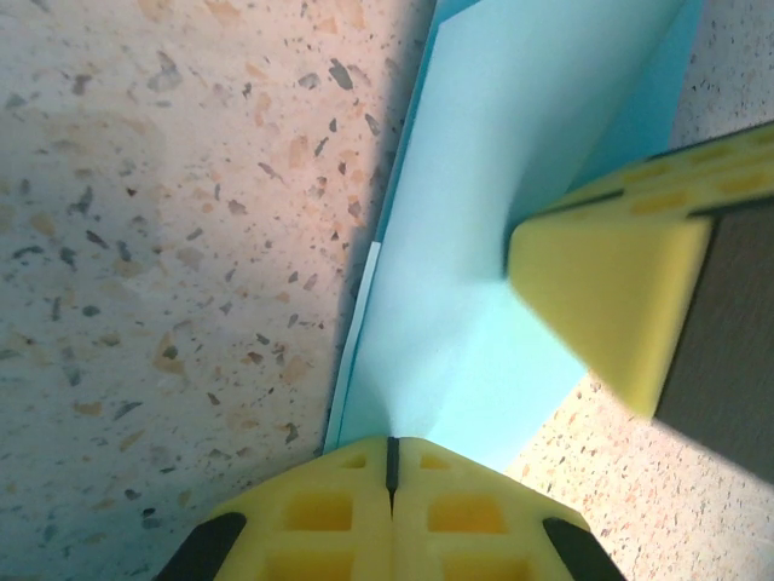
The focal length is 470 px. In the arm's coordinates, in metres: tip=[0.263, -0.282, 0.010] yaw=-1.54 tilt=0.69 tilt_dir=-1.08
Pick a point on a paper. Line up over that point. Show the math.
Paper: pixel (483, 182)
Spot straight below the gripper: (385, 457)
Offset right in the image ≈ 0.021 m
Offset up in the image ≈ 0.055 m
Image right, in the arm's axes = (cos(yaw), sin(yaw)) = (cos(-1.54), sin(-1.54)) = (0.031, -1.000)
Image up, in the arm's axes = (-sin(yaw), cos(yaw)) = (1.000, 0.031)
Move = offset right × image right + offset up × image up = 0.021 × (0.031, -1.000) + 0.055 × (1.000, 0.031) = (0.056, -0.019) m
Goal = tip + move = (0.263, -0.282) + (0.056, -0.019) = (0.319, -0.301) m
Length of the move = √(0.056² + (-0.019)²) = 0.059 m
Lined up before the move (within 0.02 m)? 0.059 ≥ 0.02, so no
